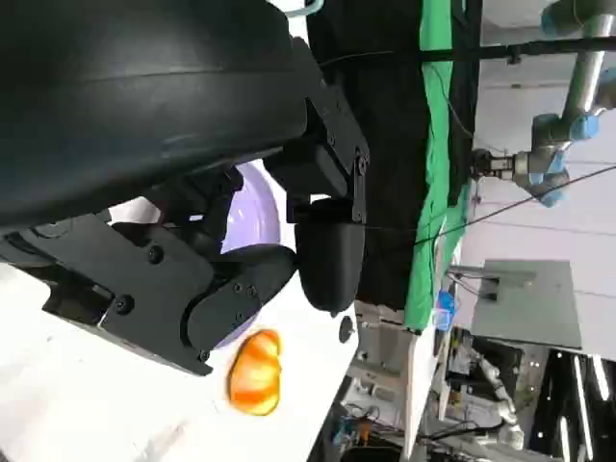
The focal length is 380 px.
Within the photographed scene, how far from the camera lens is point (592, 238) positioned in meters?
1.720

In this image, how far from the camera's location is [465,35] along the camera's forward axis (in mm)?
1051

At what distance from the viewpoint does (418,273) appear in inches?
39.93

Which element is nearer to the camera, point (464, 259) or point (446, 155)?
point (446, 155)

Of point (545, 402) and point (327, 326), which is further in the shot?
point (545, 402)

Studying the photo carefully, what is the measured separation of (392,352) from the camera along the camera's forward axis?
265.7 centimetres

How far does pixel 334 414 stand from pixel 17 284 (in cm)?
111.1

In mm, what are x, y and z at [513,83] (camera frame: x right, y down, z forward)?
(929, -696, 1742)

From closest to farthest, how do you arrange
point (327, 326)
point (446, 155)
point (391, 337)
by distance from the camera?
point (327, 326) < point (446, 155) < point (391, 337)

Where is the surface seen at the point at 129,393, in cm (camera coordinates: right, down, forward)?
(-15.5, 13.6, 31.6)

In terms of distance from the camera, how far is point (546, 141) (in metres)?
1.135

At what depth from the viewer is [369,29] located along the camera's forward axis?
0.794 meters

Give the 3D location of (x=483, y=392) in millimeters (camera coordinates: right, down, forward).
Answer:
(819, 770, 1805)

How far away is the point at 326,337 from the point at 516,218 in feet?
5.084

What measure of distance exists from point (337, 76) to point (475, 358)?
1570 mm

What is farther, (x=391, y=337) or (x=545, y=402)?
(x=545, y=402)

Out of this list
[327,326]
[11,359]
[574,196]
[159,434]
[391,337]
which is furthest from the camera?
[391,337]

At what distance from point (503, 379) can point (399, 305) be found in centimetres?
118.0

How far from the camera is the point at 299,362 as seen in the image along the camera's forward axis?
0.599 meters

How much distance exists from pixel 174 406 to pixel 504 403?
1742 mm

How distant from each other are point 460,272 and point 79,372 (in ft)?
4.910

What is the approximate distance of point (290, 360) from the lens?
56.9 centimetres

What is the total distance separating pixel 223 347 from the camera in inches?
16.71
